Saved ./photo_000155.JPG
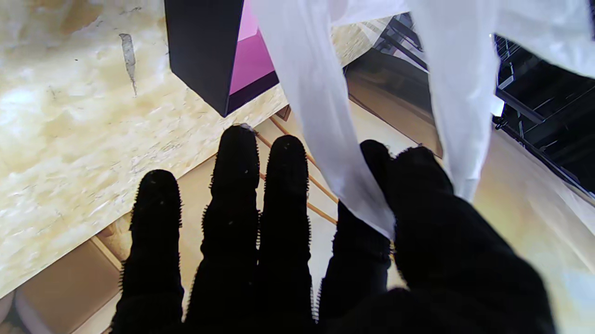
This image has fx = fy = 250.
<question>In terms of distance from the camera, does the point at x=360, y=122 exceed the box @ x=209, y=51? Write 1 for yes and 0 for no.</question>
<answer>1</answer>
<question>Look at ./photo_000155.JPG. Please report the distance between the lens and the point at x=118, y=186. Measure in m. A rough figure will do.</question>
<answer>Looks like 0.32 meters.</answer>
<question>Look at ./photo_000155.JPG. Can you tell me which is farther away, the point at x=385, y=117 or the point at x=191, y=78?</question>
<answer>Farther: the point at x=385, y=117</answer>
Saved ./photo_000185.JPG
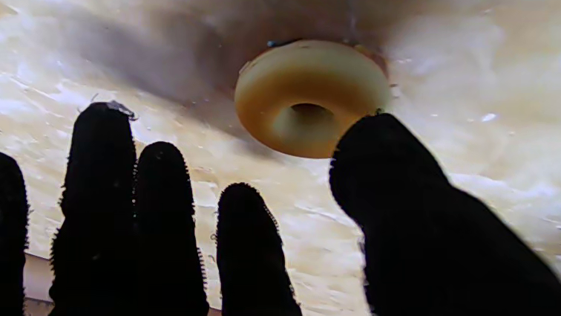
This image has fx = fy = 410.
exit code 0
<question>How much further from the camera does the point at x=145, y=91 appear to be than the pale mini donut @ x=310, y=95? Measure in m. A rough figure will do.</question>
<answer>0.04 meters, approximately.</answer>
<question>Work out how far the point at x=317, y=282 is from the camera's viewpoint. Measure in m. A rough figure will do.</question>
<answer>The point at x=317, y=282 sits about 0.34 meters away.</answer>
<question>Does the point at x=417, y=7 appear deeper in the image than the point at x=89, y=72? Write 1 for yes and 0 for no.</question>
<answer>0</answer>
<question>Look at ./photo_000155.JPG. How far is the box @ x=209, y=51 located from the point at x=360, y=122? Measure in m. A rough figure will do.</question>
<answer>0.56 meters</answer>
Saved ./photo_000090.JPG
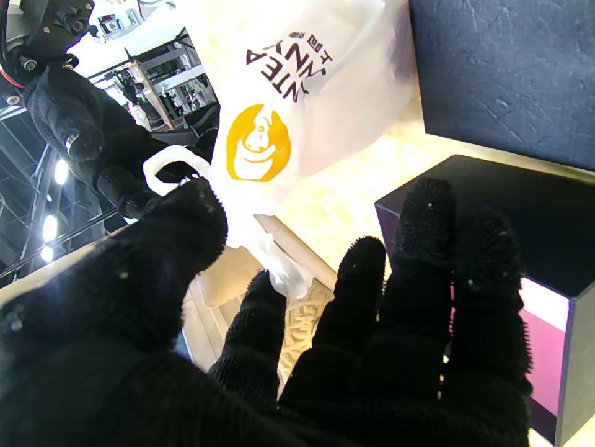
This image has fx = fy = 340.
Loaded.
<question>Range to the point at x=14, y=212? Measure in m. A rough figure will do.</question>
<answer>It's about 4.12 meters away.</answer>
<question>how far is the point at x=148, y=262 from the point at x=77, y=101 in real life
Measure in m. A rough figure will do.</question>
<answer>About 0.27 meters, straight-line.</answer>
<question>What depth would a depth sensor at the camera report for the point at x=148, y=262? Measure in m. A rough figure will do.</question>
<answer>Its depth is about 0.07 meters.</answer>
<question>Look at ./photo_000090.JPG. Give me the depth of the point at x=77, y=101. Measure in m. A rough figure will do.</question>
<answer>It's roughly 0.27 meters from the lens.</answer>
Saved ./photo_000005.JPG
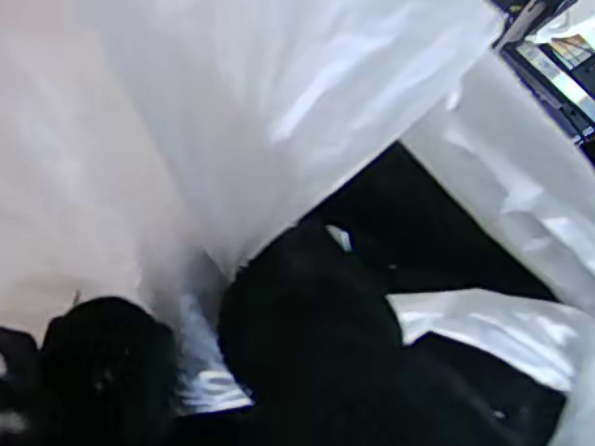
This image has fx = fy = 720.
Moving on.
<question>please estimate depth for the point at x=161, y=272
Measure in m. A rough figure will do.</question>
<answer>Roughly 0.10 meters from the viewpoint.</answer>
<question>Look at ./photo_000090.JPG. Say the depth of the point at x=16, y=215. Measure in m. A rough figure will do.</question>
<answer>It's 4.13 meters away.</answer>
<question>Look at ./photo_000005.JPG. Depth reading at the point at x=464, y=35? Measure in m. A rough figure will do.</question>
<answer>Looks like 0.10 meters.</answer>
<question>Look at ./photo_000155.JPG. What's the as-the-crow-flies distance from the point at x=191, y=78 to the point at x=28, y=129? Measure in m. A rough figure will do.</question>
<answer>0.12 meters or so.</answer>
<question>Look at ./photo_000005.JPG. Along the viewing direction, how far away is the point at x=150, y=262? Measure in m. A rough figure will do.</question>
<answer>About 0.10 meters from the camera.</answer>
